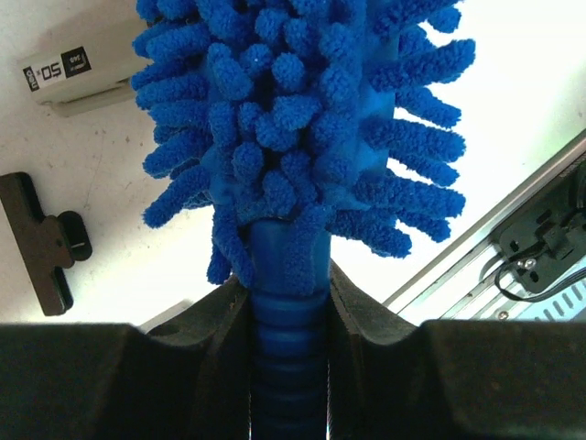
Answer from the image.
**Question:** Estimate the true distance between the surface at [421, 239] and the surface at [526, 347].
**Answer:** 0.273 metres

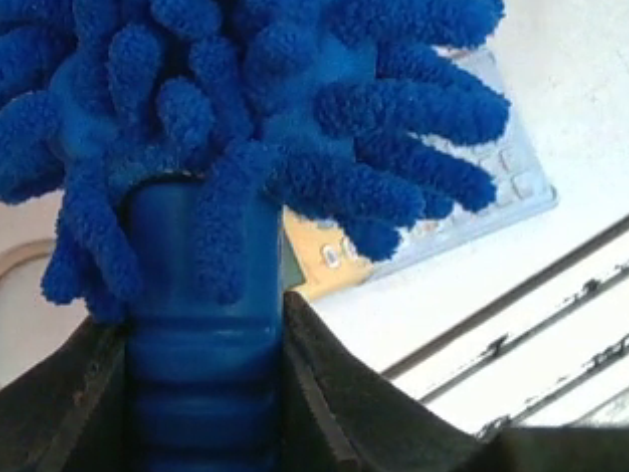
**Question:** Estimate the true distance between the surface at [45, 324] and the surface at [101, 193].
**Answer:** 0.282 metres

